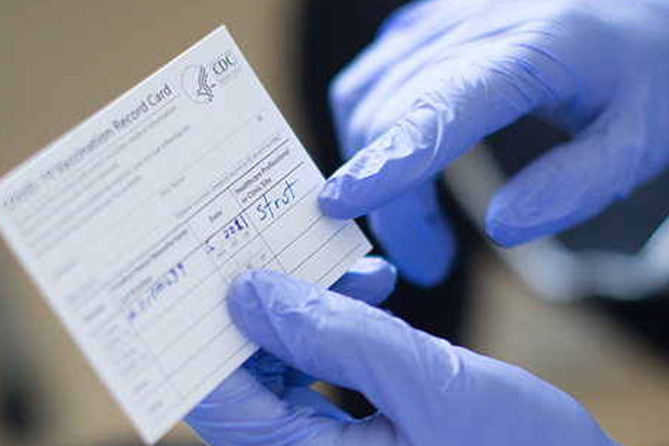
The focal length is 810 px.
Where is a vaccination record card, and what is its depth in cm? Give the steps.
Position in the image: (170, 228)
Endpoints: (100, 378), (249, 65)
Apparent span = sqrt((249 - 100)**2 + (378 - 65)**2) = 347 px
Actual span ~ 8.8 cm
Distance = focal length * actual span / apparent span = 810 * 8.8 / 347 = 20.5 cm
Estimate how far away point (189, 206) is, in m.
0.209
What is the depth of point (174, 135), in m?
0.211
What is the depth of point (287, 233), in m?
0.223
